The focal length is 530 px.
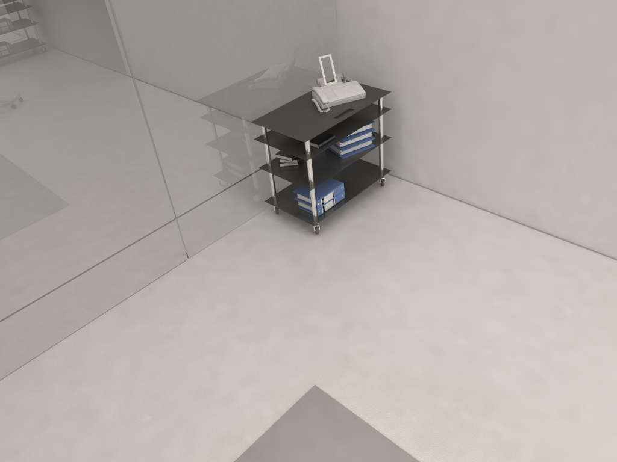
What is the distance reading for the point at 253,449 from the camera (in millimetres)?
2821

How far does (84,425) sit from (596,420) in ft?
9.13

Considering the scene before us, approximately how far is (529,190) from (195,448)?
2.86 m

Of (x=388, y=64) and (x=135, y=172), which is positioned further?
(x=388, y=64)

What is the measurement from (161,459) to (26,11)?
2.41m

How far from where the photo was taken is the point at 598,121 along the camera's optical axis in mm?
3323

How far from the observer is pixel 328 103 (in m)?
4.03

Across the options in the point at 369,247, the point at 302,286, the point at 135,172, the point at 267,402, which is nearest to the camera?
the point at 267,402

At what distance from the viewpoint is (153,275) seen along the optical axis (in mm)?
3937

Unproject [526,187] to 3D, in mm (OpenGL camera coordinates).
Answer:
(1599, 320, -3912)

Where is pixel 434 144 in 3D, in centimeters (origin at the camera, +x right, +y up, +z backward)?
(102, 70, -431)

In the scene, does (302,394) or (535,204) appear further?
(535,204)

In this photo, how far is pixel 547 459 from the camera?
2.64m

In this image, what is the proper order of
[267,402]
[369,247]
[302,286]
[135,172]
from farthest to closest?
[369,247]
[302,286]
[135,172]
[267,402]

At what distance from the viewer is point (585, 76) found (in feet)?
10.6

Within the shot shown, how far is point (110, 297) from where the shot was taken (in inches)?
147

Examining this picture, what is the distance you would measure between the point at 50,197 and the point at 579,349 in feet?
10.6

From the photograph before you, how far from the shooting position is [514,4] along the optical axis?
3317mm

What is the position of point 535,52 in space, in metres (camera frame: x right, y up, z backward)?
(1.43, 1.13, -3.38)

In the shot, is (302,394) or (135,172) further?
(135,172)

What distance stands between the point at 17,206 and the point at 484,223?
10.6 ft

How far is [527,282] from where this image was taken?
11.8 feet

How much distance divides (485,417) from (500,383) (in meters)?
0.25
